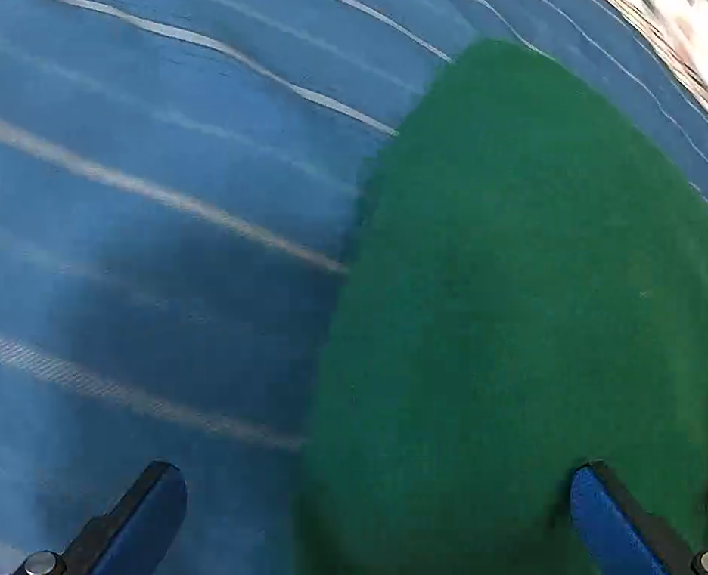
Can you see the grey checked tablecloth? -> No.
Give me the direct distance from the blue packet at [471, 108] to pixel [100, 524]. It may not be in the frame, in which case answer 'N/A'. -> N/A
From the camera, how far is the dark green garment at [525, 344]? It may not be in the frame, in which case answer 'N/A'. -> 11.3 centimeters.
